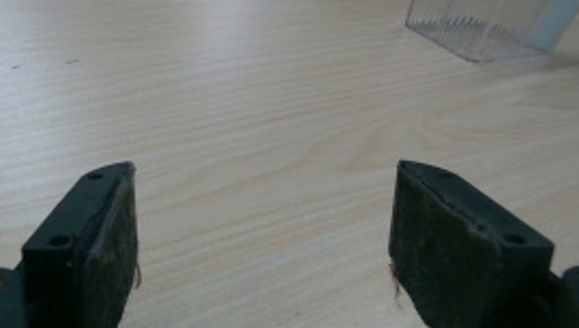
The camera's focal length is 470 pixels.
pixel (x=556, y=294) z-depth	7.2 centimeters.
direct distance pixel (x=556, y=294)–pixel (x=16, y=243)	15.9 centimeters.
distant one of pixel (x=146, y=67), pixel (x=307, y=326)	Pixel (x=146, y=67).
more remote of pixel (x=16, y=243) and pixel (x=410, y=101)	Pixel (x=410, y=101).
